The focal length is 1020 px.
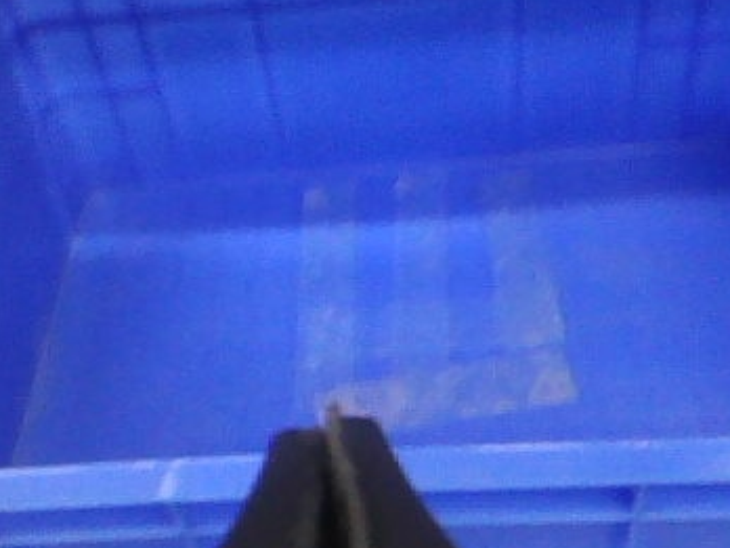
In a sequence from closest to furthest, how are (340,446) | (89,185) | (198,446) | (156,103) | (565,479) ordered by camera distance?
(340,446) < (565,479) < (198,446) < (156,103) < (89,185)

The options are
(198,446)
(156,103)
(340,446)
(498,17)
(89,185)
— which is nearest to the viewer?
(340,446)

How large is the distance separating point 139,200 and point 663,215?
0.31 metres

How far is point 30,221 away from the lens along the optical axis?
547 mm

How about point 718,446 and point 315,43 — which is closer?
point 718,446

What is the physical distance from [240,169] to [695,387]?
28.4cm

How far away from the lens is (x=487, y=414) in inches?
19.55

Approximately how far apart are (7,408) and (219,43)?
218mm

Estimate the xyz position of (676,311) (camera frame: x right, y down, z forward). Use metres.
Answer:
(0.156, 0.018, 0.525)

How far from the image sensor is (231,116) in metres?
0.58

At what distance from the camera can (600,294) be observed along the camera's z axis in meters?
0.54

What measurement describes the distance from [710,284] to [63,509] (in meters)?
0.36

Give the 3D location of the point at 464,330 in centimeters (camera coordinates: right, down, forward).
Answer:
(5.1, 2.9, 53.1)

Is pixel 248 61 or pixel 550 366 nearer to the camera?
pixel 550 366

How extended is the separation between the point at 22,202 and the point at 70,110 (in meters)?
0.07

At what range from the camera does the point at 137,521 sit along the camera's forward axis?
32.5 cm

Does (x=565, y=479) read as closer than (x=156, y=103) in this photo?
Yes

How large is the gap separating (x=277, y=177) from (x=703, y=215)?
9.59 inches

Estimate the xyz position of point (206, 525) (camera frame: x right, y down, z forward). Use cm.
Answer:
(-5.0, 7.9, 32.6)

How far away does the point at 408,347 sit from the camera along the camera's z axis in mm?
528

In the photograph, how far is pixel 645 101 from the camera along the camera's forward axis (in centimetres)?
57.9

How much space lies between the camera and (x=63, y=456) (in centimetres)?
50.3

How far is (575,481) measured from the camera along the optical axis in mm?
293
